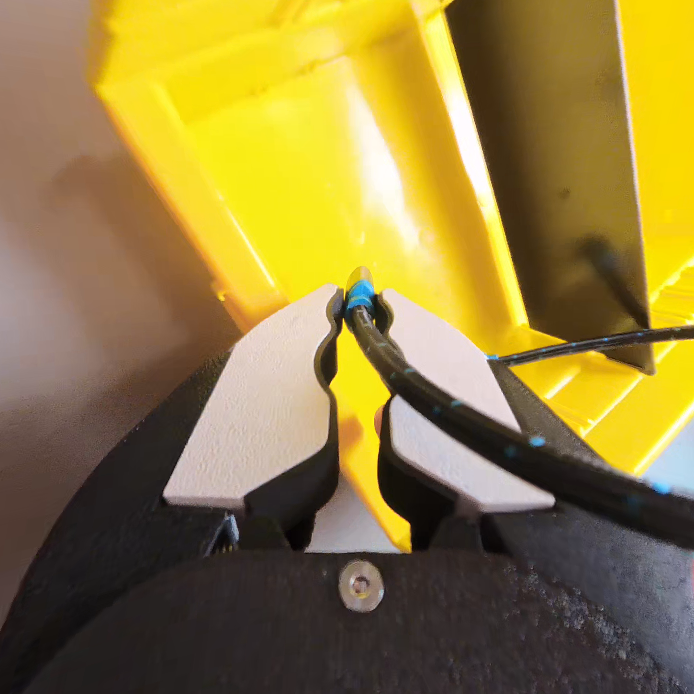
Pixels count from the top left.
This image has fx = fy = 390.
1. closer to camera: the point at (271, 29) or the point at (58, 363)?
The point at (271, 29)
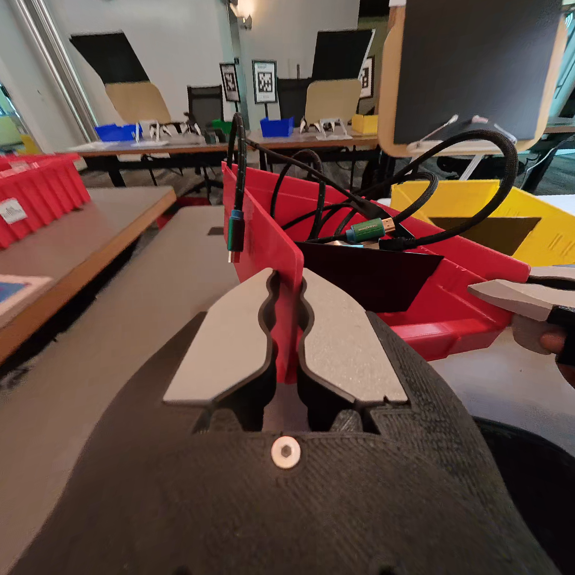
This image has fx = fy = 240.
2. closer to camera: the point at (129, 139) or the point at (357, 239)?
The point at (357, 239)
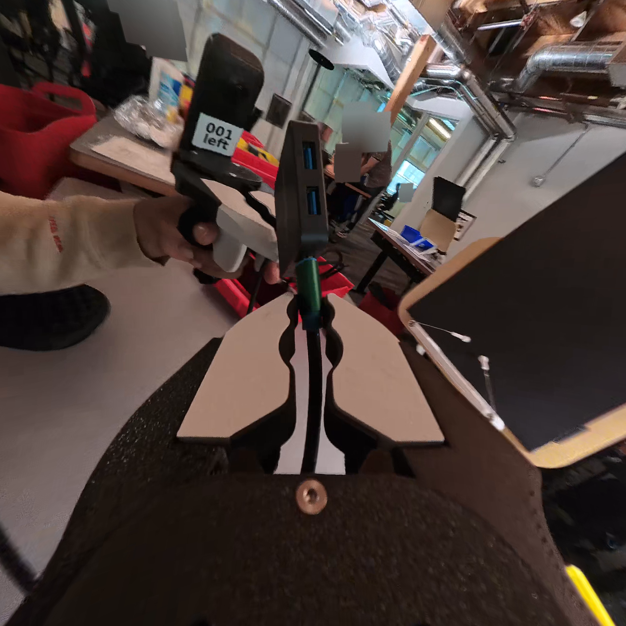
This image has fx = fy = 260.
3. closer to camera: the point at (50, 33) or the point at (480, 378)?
The point at (480, 378)
